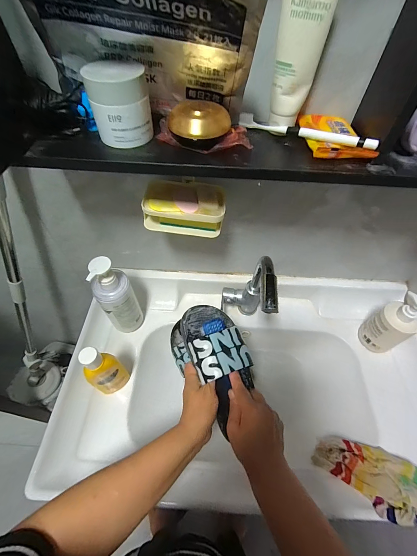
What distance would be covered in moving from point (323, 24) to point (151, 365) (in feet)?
2.143

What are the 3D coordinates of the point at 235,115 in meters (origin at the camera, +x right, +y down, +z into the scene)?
(0.038, -0.229, 0.365)

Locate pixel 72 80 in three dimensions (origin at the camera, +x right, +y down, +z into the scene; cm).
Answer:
(-17.8, -25.7, 33.7)

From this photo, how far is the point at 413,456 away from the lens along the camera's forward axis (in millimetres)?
545

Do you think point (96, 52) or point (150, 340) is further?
point (150, 340)

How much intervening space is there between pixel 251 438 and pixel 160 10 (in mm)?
512

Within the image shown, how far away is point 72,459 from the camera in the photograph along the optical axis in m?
0.500

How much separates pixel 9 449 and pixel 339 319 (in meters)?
1.608

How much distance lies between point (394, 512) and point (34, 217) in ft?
2.911

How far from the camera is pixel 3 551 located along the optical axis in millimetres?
238

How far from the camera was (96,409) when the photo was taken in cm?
55.9

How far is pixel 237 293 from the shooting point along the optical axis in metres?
0.648

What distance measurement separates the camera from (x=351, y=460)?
49.7 cm

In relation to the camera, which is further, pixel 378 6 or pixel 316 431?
pixel 316 431

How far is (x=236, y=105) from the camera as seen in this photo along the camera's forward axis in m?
0.353

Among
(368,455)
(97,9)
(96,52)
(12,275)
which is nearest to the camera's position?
(97,9)

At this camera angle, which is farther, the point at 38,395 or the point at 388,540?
the point at 38,395

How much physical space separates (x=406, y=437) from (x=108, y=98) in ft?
2.716

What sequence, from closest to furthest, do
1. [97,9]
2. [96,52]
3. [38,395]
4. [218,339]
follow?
[97,9] < [96,52] < [218,339] < [38,395]

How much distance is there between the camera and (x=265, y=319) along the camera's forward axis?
0.696m

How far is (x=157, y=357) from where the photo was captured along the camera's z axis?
0.642 m

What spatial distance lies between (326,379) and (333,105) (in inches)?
23.25

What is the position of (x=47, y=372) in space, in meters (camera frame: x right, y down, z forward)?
(-0.671, 0.394, 1.077)
